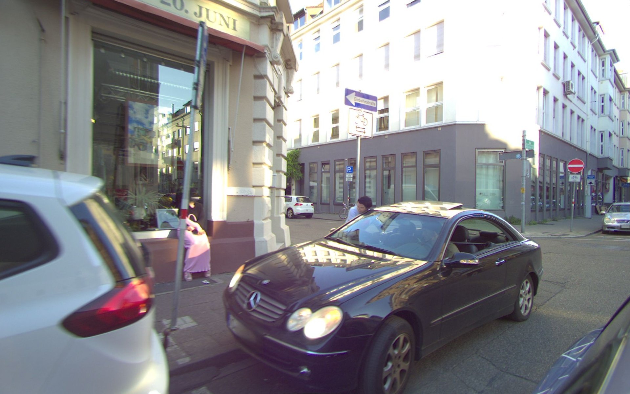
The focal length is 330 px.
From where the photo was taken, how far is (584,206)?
83.5ft

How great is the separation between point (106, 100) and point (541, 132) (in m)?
20.6

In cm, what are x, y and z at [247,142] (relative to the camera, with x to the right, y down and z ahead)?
(-120, -92, 613)

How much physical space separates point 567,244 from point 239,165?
10.1m

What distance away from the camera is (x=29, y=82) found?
4.11 metres

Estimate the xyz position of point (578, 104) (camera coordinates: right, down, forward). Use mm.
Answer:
(19643, -6213, 23856)

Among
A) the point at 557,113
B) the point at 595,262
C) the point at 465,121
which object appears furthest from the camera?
the point at 557,113

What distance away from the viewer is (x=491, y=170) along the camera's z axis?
17.3 meters

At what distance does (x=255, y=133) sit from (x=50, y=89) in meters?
3.06

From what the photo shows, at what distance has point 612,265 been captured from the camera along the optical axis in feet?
22.3

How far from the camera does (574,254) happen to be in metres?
8.14

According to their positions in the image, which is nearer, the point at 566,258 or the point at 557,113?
the point at 566,258

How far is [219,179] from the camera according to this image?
19.1 ft

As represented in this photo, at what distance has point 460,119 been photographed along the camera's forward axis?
55.6 feet

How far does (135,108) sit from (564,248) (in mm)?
10824

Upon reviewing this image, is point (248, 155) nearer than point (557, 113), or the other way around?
point (248, 155)

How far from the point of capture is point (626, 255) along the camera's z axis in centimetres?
795

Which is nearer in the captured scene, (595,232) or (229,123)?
(229,123)

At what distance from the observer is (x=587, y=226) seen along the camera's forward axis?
1612 cm

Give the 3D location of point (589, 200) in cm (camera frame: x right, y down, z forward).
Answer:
(2061, 54, 2411)

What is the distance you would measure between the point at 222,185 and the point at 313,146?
800 inches

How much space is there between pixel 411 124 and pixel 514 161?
224 inches

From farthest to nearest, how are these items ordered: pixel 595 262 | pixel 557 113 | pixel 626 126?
pixel 626 126, pixel 557 113, pixel 595 262
